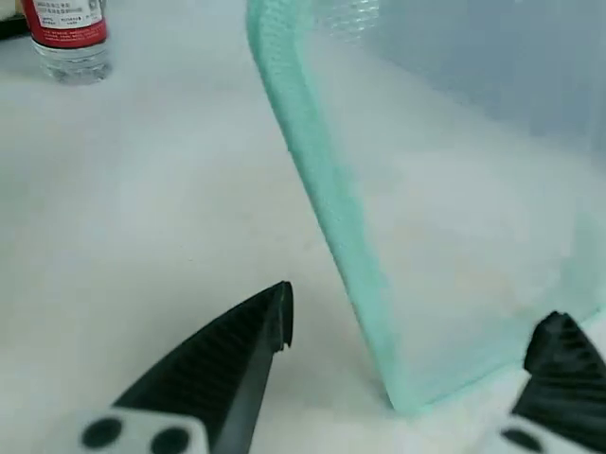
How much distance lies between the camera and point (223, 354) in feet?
0.330

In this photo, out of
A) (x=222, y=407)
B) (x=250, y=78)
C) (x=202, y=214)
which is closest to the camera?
(x=222, y=407)

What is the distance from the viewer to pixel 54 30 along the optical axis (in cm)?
32.8

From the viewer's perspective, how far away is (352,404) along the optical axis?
0.216 meters

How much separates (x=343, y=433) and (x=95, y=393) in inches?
4.59

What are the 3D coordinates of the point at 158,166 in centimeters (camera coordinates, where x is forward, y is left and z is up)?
(31.0, 11.1, 4.4)

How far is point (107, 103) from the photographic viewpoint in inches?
13.80

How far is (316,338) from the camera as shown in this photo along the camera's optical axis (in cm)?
23.9

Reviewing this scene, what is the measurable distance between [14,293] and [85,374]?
0.205 feet

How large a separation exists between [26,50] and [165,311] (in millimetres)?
311

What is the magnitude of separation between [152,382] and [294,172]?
255 mm

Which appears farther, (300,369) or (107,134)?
(107,134)

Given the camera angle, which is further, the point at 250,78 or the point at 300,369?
the point at 250,78

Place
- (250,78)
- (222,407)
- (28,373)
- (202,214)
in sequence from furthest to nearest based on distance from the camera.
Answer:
(250,78) > (202,214) > (28,373) > (222,407)

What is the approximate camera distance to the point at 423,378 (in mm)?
238

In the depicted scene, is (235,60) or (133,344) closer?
(133,344)

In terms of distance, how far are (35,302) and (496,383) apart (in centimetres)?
24.9

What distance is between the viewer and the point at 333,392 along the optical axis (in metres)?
0.219

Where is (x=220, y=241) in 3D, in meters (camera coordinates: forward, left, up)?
(0.273, 0.058, -0.009)

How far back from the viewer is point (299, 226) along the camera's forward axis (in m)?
0.295

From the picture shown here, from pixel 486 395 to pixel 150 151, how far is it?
0.902 ft

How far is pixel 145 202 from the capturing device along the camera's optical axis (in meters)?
0.283

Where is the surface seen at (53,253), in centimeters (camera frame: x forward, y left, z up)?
(24.3, 14.6, -1.5)
